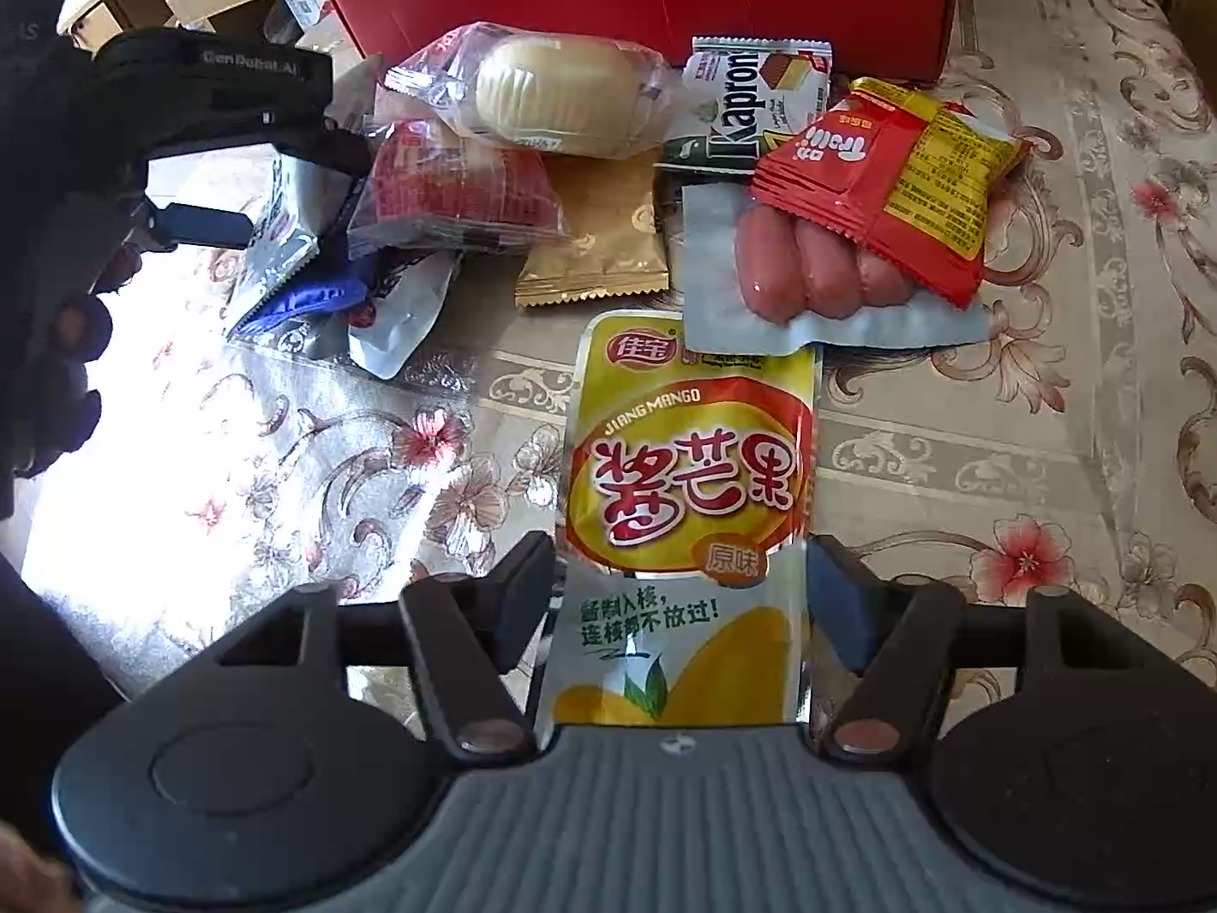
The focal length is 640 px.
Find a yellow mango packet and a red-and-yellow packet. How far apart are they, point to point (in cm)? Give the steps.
Yellow mango packet: at (685, 479), depth ~ 17.3 cm
Red-and-yellow packet: at (895, 162), depth ~ 18.0 cm
Gap in the image plane ~ 11.5 cm
Depth gap = 18.0 - 17.3 = 0.7 cm
Straight-line distance = sqrt(gap in the image plane**2 + depth gap**2) = sqrt(11.5**2 + 0.7**2) = 11.5 cm
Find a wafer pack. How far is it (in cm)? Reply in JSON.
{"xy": [750, 94], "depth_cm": 21.7}
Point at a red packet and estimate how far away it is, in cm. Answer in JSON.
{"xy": [457, 193], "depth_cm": 18.7}
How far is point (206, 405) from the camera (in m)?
0.22
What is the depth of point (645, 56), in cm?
20.2
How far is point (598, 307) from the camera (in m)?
0.21
